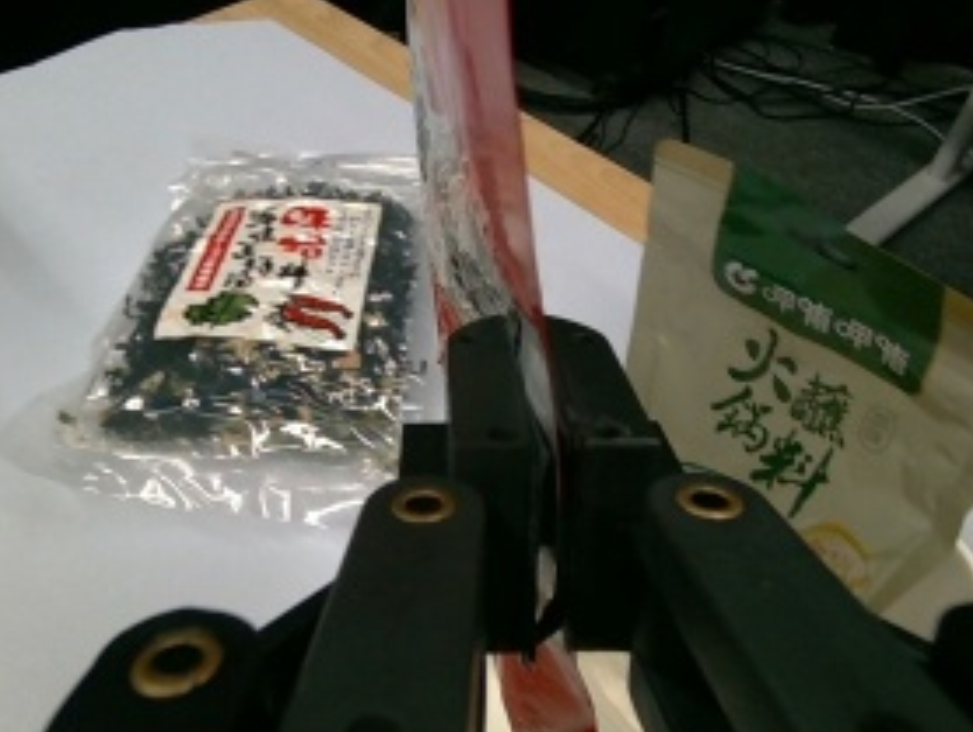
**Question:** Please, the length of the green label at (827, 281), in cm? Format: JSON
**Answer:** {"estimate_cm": 7.0}

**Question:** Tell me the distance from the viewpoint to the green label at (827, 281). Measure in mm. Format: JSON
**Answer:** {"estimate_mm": 222}

